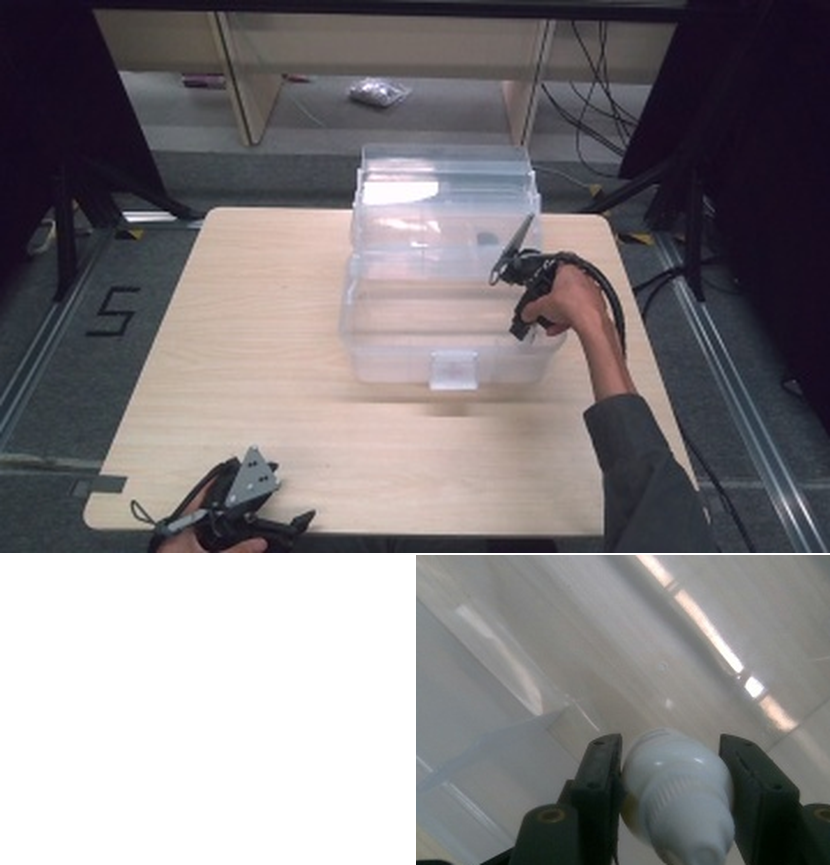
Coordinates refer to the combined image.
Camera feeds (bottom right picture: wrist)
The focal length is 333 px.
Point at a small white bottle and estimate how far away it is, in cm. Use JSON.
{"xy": [677, 809], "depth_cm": 7.4}
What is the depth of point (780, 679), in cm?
18.0
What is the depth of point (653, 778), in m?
0.083
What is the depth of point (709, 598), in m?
0.171
